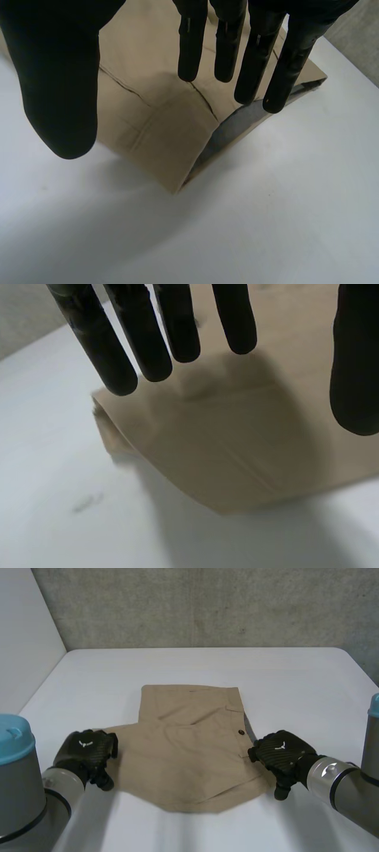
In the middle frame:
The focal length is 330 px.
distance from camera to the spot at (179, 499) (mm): 223
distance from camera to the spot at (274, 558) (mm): 170
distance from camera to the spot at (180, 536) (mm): 203
